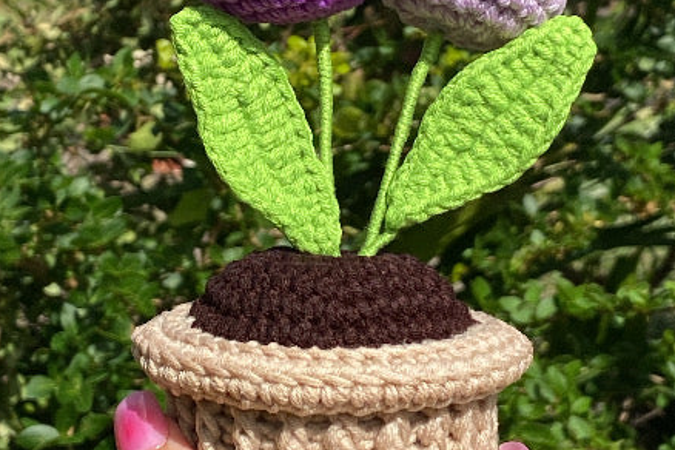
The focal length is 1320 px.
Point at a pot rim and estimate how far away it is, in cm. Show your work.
Position in the image: (332, 367)
Endpoints: (137, 358), (523, 372)
Size in pixels = √((523 − 137)² + (372 − 358)²) = 386 px
True size ≈ 7.2 cm
Depth = focal length × true size ÷ size in pixels = 1320 × 7.2 ÷ 386 = 24.6 cm
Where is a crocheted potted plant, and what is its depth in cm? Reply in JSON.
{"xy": [310, 315], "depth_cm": 25.3}
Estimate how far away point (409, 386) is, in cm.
24.5
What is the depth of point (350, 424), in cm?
25.2
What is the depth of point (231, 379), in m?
0.247
